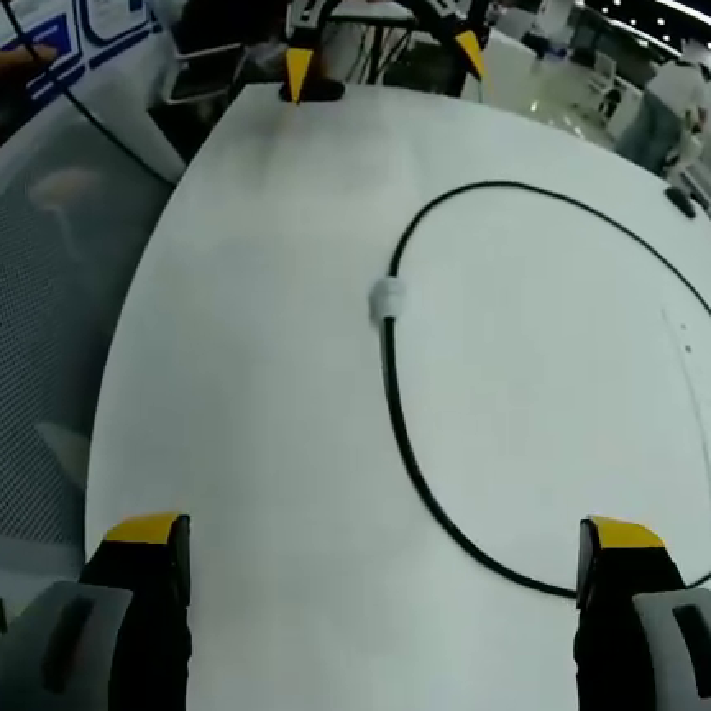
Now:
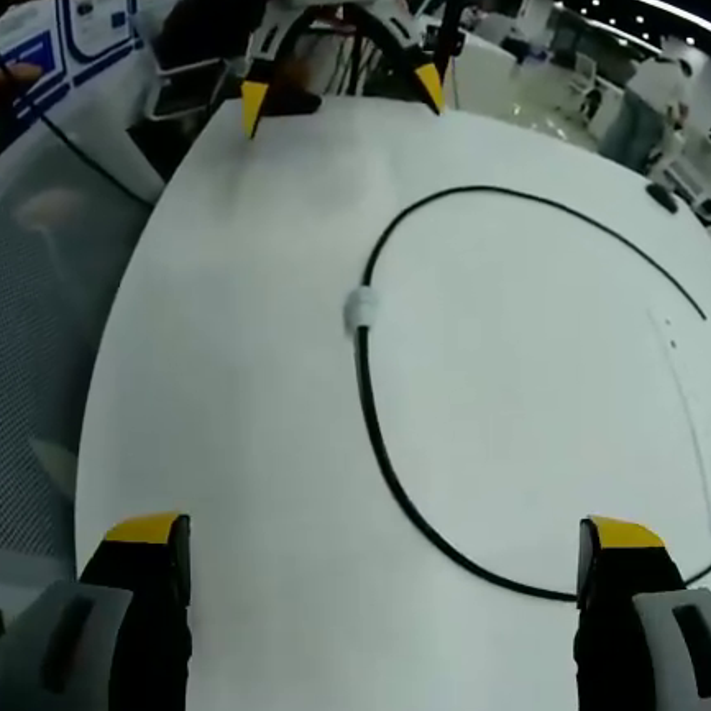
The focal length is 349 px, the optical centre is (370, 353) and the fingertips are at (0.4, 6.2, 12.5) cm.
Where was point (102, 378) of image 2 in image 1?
[117, 364]
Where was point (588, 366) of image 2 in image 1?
[606, 367]
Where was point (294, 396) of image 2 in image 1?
[318, 387]
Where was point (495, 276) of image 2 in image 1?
[519, 273]
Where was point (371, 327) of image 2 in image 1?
[398, 318]
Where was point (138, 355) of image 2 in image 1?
[156, 341]
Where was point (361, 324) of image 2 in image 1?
[387, 315]
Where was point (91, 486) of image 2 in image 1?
[103, 476]
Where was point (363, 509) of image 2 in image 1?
[378, 505]
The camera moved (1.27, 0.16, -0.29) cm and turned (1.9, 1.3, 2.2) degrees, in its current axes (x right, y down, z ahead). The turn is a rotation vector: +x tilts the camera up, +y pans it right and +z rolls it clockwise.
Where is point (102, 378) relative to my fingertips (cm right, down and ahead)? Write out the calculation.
In image 1: (117, 364)
Lens distortion: too large to triangulate
Estimated depth: about 20.6 cm
Right of the camera: about -20.3 cm
Down from the camera: about 1.9 cm
From the fingertips = (right, down, depth) - fingertips = (-20.3, 1.9, 20.6) - (0.4, 6.2, 12.5) = (-20.7, -4.3, 8.1) cm
Between the fingers? no
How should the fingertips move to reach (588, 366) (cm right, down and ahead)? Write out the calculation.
In image 1: (606, 367)
Lens distortion: too large to triangulate
Estimated depth: about 27.2 cm
Right of the camera: about 19.8 cm
Down from the camera: about 1.2 cm
From the fingertips = (right, down, depth) - fingertips = (19.8, 1.2, 27.2) - (0.4, 6.2, 12.5) = (19.4, -5.0, 14.7) cm
Between the fingers? no
